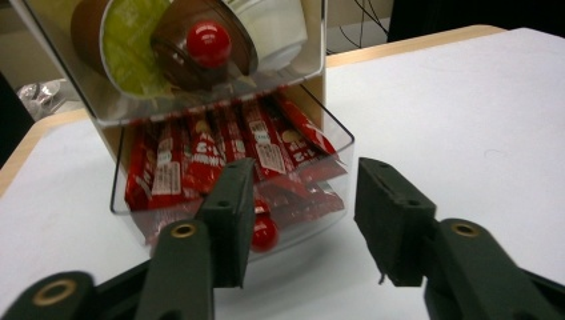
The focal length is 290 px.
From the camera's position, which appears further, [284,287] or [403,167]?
[403,167]

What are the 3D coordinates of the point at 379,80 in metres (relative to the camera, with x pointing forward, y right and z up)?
(0.370, 0.124, 0.102)

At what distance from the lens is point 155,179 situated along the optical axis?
0.528 feet

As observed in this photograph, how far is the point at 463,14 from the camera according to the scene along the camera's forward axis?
1096 mm

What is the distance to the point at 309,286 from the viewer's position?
0.578 feet

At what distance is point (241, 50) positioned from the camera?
136mm

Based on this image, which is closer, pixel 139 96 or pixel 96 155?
pixel 139 96

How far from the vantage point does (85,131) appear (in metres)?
0.34

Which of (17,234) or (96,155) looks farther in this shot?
(96,155)

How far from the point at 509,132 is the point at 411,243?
0.27 metres

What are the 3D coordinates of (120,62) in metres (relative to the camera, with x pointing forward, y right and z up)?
(0.129, -0.073, 0.044)

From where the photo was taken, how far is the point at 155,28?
0.13m

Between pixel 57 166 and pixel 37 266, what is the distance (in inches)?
4.97

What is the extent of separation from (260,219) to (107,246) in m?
0.15

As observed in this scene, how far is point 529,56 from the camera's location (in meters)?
0.39

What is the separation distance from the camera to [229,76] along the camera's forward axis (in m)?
0.14

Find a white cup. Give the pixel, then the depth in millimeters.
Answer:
(277,23), 138 millimeters

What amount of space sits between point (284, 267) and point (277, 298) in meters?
0.02

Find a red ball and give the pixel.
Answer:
[208,43]
